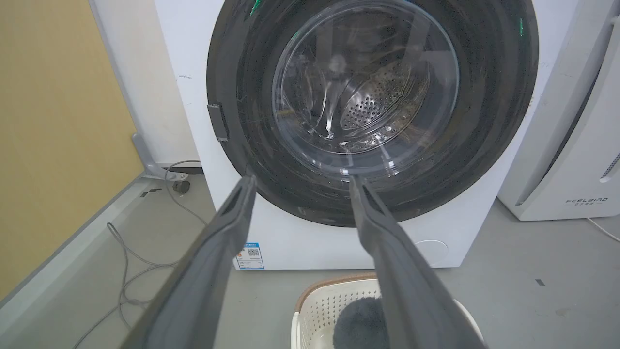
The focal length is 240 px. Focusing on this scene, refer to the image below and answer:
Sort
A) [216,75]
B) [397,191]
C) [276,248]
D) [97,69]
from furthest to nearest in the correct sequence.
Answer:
[97,69] → [276,248] → [397,191] → [216,75]

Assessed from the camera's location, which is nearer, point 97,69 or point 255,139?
point 255,139

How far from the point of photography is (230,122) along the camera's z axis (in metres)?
0.383

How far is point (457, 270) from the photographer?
0.637 meters

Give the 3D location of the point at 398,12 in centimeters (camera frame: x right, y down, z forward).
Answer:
(13.4, -22.9, 33.6)

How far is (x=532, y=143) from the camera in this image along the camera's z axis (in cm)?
68.5

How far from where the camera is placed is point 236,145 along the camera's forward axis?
404mm

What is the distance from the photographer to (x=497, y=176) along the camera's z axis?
1.490ft

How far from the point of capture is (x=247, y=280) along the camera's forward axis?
2.125 feet

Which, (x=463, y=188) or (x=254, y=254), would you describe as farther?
(x=254, y=254)

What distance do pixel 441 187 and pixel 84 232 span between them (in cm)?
107.7

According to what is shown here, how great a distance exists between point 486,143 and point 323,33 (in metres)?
0.317

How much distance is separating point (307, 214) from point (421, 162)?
0.237 metres

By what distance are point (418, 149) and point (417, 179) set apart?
5.8 cm

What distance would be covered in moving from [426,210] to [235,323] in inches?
19.83

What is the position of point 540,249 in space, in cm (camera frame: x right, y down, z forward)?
(69.7, 24.0, 66.3)

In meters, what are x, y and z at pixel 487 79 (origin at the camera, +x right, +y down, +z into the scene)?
(0.266, -0.132, 0.335)

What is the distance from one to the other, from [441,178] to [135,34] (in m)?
1.047

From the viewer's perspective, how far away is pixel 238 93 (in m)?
0.365

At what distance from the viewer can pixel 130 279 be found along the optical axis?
671mm

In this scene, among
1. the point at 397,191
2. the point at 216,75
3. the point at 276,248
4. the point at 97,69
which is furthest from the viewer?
the point at 97,69

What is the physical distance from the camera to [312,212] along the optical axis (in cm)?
47.4
